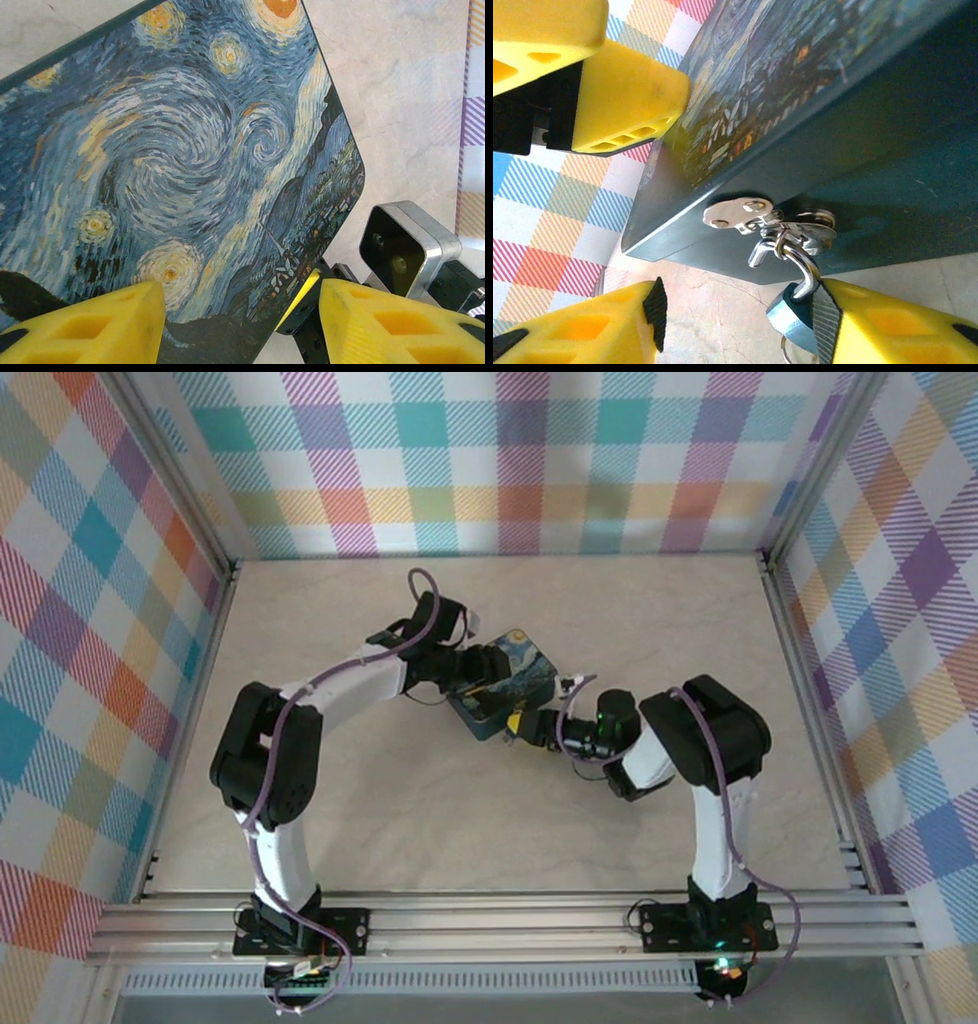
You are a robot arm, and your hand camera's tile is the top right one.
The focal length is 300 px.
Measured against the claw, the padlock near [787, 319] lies right.
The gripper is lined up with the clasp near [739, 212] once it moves 0.0 centimeters right and 3.2 centimeters up.
